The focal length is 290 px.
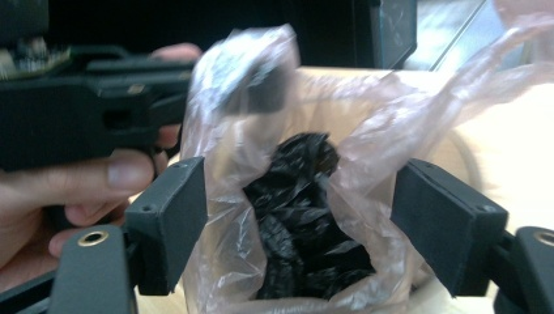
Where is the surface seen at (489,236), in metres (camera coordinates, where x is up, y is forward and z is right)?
(-0.018, 0.065, 0.049)

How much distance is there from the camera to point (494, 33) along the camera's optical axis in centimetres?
179.6

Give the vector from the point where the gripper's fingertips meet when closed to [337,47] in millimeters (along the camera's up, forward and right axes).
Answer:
(563, 1336, 304)

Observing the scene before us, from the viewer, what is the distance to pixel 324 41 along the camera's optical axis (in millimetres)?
1461

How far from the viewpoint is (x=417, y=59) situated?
72.69 inches

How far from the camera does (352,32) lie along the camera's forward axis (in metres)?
1.361

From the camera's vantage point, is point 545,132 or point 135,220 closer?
point 135,220

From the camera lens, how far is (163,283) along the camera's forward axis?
0.232 ft

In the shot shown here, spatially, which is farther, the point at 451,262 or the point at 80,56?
the point at 80,56

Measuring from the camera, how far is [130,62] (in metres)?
0.138

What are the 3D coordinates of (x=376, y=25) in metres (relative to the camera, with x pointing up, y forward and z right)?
(0.641, 1.384, 0.492)

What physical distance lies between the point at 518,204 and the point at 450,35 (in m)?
2.139

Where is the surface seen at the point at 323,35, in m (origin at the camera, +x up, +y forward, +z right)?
(0.616, 1.447, 0.239)

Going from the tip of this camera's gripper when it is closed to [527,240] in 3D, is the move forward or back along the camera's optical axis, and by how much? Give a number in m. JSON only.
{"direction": "back", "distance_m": 0.055}

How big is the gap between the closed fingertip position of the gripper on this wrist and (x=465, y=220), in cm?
5.9

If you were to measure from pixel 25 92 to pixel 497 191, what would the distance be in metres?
0.370

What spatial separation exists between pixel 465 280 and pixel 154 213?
0.076 m

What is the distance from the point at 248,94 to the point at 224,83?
0.012 meters

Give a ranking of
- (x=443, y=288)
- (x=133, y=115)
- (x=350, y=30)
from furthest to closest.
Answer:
(x=350, y=30)
(x=443, y=288)
(x=133, y=115)

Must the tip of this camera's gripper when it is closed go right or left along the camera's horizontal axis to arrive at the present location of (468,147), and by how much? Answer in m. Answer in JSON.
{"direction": "right", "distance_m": 0.225}

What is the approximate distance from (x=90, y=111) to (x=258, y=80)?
6.2cm

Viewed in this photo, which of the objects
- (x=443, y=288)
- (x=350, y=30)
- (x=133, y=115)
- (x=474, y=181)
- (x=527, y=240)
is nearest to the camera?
(x=527, y=240)

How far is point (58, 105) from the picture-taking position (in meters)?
0.100

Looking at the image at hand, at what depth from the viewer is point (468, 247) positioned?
6.6 cm

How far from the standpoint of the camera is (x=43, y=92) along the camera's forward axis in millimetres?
97

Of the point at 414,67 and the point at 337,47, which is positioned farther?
the point at 414,67

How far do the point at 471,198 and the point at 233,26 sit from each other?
4.775 ft
